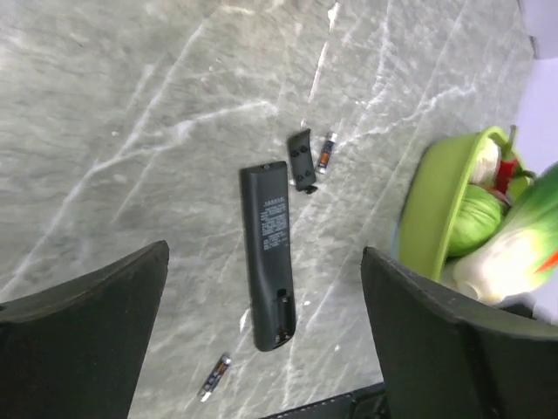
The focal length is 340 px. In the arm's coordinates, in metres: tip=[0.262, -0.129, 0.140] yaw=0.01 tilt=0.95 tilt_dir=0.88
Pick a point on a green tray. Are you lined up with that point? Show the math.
Green tray: pixel (442, 175)
Where the gripper would land if lowered vertically: (150, 206)
Error right in the image ≈ 0.362 m
Error up in the image ≈ 0.005 m
Image right, in the arm's axes = (cos(yaw), sin(yaw)) = (cos(0.01), sin(0.01)) = (1.000, 0.010)
Image up, in the arm's axes = (-sin(yaw), cos(yaw)) = (-0.010, 1.000)
Move = error right × image right + error up × image up = 0.362 × (1.000, 0.010) + 0.005 × (-0.010, 1.000) = (0.362, 0.009) m
New position = tip + move = (0.262, -0.129) + (0.362, 0.009) = (0.624, -0.120) m
Distance to move = √(0.362² + 0.009²) = 0.362 m
Lined up (within 0.02 m)? 0.362 ≥ 0.02, so no
